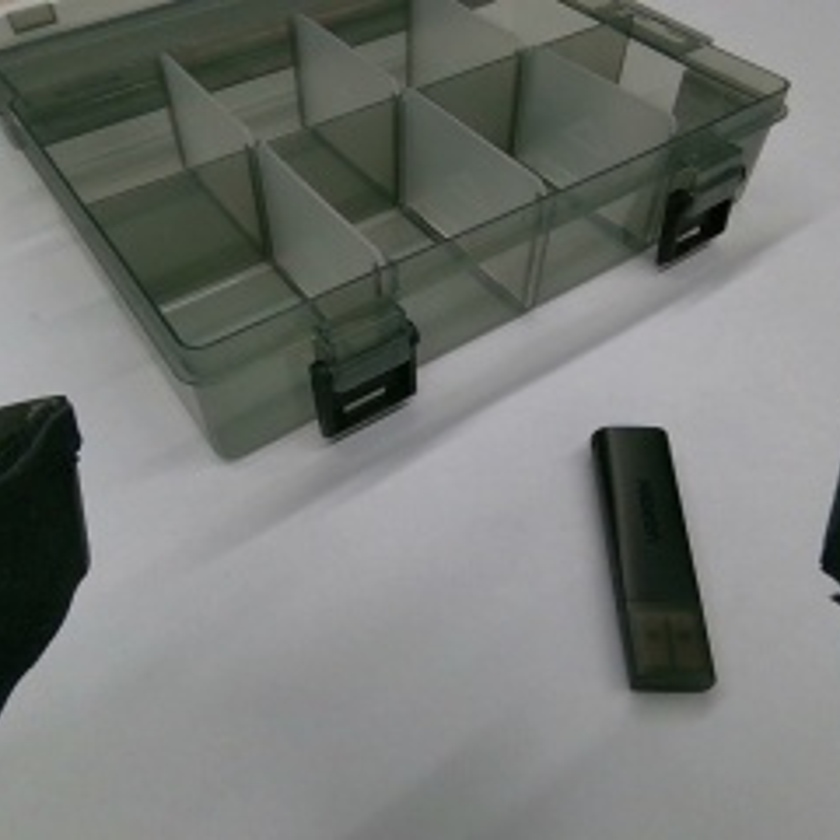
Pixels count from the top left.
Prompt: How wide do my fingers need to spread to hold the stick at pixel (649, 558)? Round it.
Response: around 2 centimetres

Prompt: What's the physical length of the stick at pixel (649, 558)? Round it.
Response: around 6 centimetres

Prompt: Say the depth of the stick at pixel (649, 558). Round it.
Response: around 16 centimetres

